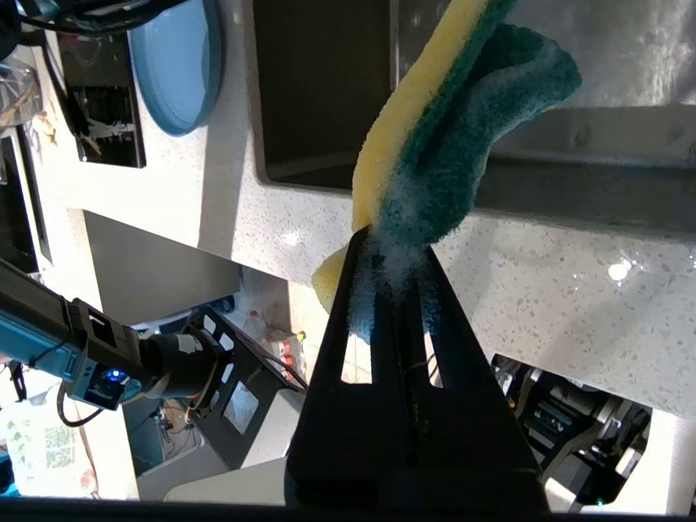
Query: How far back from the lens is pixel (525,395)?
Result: 1047 mm
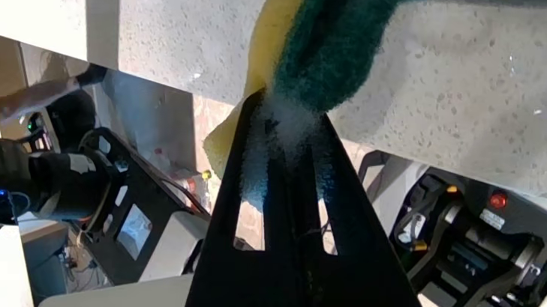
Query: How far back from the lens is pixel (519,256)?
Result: 977 mm
